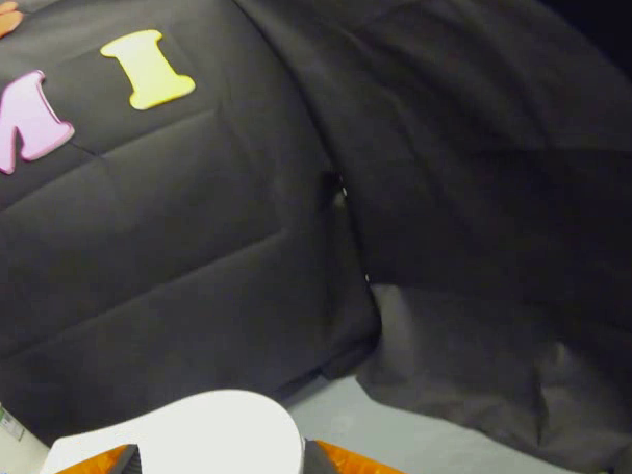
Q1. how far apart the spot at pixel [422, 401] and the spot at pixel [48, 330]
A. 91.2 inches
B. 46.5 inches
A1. B.

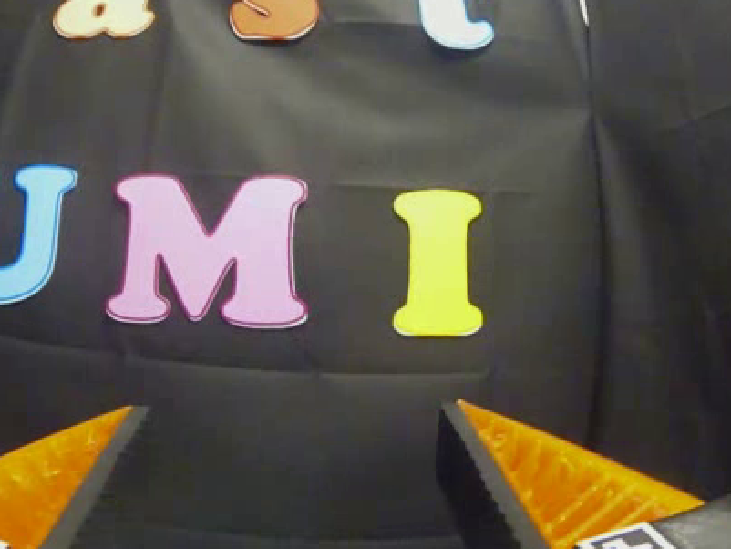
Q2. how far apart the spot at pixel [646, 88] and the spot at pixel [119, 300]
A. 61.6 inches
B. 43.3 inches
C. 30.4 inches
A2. B.

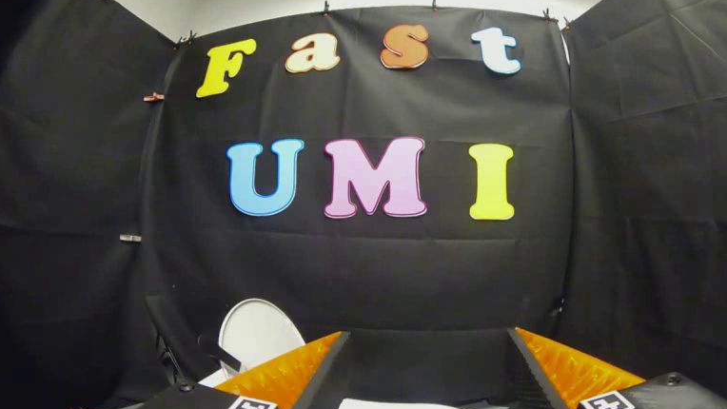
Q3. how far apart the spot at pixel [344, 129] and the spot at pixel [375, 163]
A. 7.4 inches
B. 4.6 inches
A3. A.

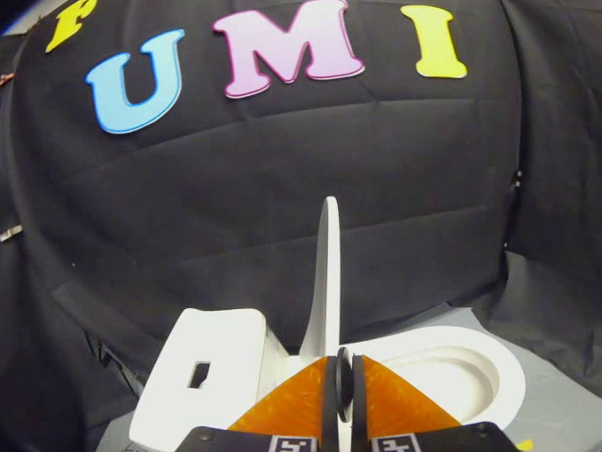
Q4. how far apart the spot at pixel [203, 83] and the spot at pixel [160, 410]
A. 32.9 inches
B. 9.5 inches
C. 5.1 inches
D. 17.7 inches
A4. A.

